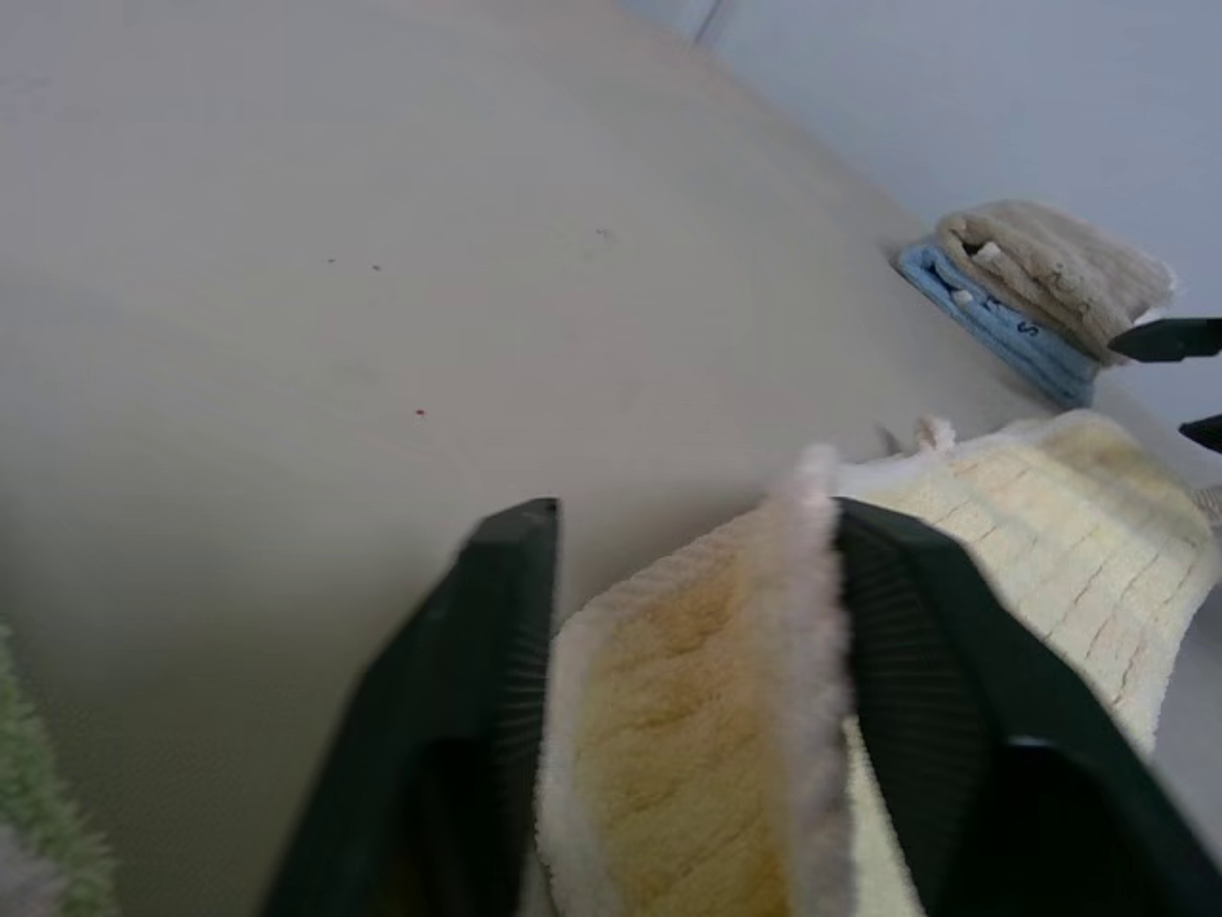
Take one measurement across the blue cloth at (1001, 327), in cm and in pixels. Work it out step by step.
Real size ≈ 15.6 cm
Edge pixels: (900, 255), (1094, 394)
Size in the image = √((1094 − 900)² + (394 − 255)²) = 239 px
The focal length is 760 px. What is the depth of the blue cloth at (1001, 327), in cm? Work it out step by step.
Distance = focal length × real size / size in the image = 760 × 15.6 / 239 = 49.6 cm
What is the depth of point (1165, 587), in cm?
27.7
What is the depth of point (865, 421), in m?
0.290
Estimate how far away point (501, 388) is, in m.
0.190
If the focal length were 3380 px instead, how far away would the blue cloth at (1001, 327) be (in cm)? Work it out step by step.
Distance = focal length × real size / size in the image = 3380 × 15.6 / 239 = 220.6 cm
